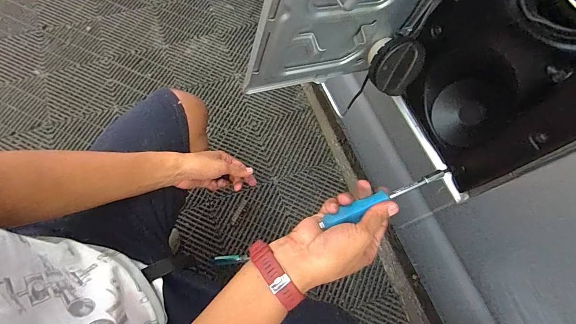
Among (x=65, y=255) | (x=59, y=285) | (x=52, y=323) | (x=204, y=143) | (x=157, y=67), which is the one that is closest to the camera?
(x=52, y=323)

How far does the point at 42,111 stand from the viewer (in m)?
0.95

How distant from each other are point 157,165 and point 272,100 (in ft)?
1.94

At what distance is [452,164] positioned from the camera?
37.5 cm

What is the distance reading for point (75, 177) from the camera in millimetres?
399

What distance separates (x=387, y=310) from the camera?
0.79m

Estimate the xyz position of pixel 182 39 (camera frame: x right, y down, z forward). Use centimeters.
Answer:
(-38.3, -44.6, 108.2)

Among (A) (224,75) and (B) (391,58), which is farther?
(A) (224,75)

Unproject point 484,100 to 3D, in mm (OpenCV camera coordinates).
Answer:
(234, -72, 354)

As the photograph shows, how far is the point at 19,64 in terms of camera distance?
101.1cm

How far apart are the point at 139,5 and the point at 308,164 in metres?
0.90

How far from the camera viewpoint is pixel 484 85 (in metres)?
0.35

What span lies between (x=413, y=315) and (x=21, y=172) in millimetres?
874

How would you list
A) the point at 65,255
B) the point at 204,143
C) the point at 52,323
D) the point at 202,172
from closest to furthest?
the point at 52,323, the point at 65,255, the point at 202,172, the point at 204,143

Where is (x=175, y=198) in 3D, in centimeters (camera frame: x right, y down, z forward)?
(-21.5, 7.0, 56.9)

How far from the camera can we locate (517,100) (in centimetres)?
33.5

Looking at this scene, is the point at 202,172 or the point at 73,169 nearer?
the point at 73,169

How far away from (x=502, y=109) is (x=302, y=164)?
2.036ft

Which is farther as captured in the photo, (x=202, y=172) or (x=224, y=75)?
(x=224, y=75)

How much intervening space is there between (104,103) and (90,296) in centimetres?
81.8

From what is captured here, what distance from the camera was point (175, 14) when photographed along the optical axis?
3.705 feet

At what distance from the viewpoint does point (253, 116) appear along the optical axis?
0.98m

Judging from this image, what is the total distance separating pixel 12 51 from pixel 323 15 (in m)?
1.26
